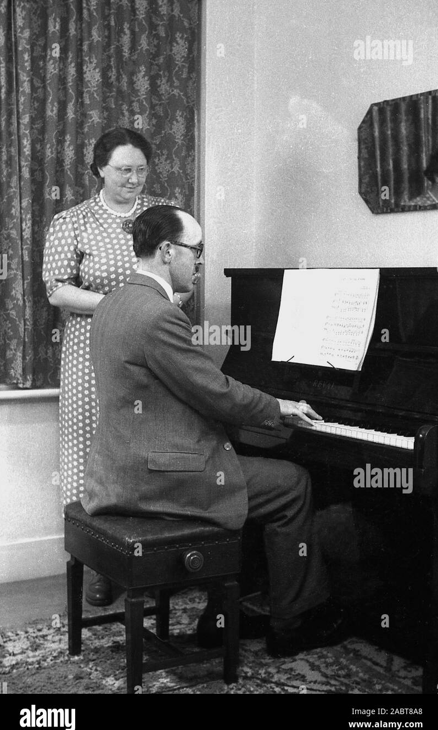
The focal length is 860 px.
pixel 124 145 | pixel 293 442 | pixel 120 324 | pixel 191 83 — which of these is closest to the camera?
pixel 120 324

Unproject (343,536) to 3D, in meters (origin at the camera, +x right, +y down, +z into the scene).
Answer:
(0.44, 0.61, 3.05)

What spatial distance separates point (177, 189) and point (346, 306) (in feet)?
4.59

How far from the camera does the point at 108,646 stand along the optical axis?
3026 millimetres

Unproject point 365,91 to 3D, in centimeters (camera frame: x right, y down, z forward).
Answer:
(62, -115, 362)

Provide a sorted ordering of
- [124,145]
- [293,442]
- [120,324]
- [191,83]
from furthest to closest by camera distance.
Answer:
[191,83] → [124,145] → [293,442] → [120,324]

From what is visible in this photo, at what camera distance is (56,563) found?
12.9 ft

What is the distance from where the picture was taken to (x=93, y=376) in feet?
11.5

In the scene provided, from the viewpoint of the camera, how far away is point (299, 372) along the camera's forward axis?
3290 mm

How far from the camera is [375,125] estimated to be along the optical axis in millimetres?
3536

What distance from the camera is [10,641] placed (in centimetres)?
309

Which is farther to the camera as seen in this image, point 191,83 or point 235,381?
point 191,83

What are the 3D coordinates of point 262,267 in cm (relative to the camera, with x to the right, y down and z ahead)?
(22, -49, 427)

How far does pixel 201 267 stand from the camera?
4.25m

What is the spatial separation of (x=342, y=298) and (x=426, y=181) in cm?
63

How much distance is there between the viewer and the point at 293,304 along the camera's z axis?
10.8 ft

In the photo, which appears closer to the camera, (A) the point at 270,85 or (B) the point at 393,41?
(B) the point at 393,41

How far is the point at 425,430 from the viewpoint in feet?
7.93

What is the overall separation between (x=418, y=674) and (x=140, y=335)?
146 centimetres

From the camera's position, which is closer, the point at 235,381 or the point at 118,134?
the point at 235,381

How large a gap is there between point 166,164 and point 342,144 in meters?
0.84

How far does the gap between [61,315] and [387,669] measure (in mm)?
2030

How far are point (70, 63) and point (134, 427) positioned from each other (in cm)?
200
